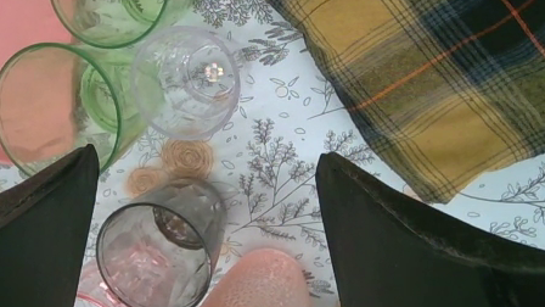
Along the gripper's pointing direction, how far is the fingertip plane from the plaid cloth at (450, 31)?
~113 millimetres
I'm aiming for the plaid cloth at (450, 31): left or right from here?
right
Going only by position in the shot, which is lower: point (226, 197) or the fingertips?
point (226, 197)
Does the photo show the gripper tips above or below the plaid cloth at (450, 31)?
below
